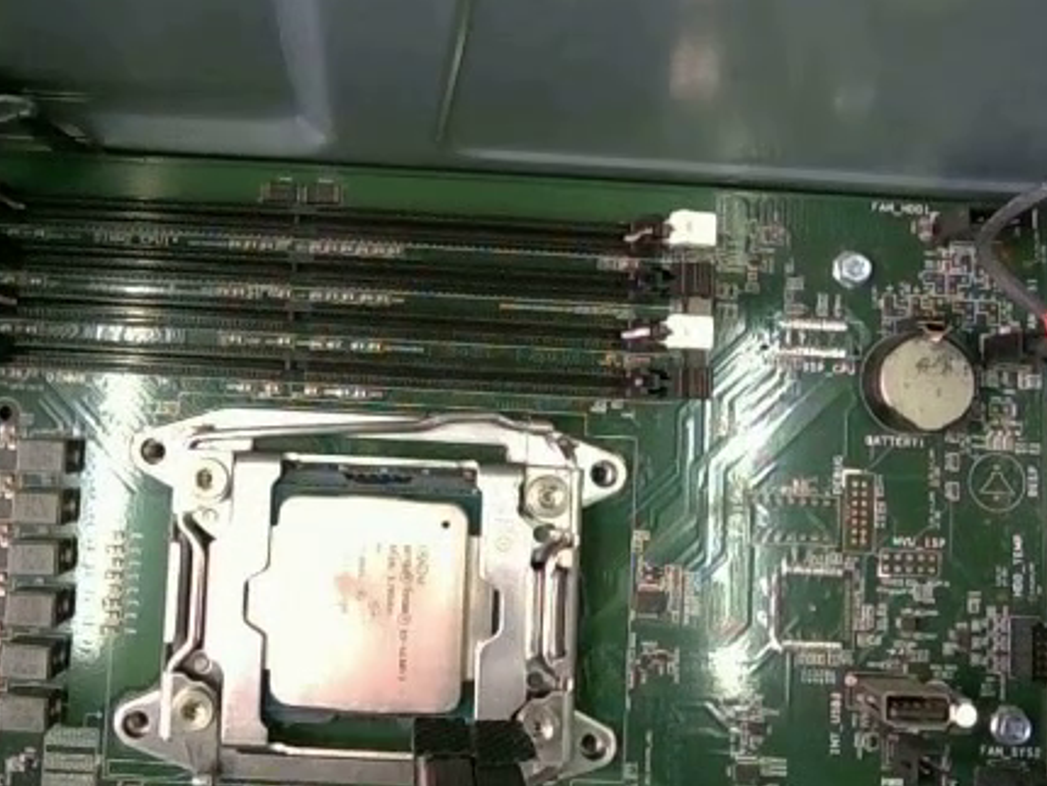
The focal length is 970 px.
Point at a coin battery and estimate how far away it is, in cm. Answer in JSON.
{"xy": [916, 380], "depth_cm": 19.9}
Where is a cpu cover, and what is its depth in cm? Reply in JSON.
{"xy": [205, 582], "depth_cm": 19.5}
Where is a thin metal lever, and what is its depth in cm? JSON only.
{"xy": [444, 419], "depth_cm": 20.0}
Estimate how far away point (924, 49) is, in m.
0.138
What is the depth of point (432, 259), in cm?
20.4
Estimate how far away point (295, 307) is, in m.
0.201
